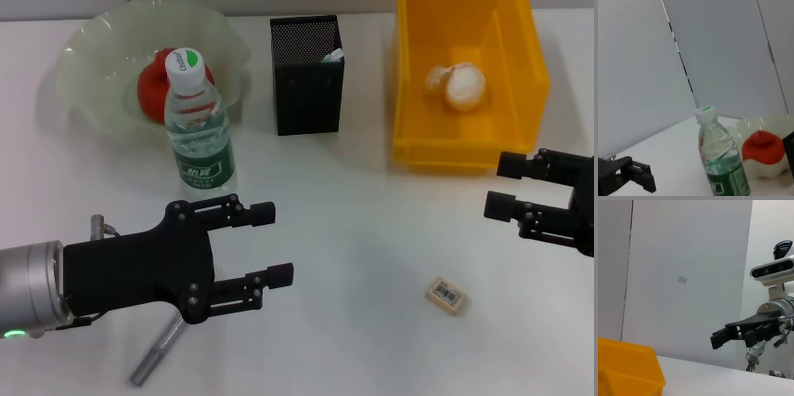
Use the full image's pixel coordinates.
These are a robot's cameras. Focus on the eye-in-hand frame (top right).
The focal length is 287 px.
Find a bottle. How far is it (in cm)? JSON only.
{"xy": [720, 162], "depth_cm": 42.9}
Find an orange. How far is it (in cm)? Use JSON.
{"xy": [763, 146], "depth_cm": 54.0}
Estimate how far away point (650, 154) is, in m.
0.814
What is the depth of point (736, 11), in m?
0.709
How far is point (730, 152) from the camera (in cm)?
43.2
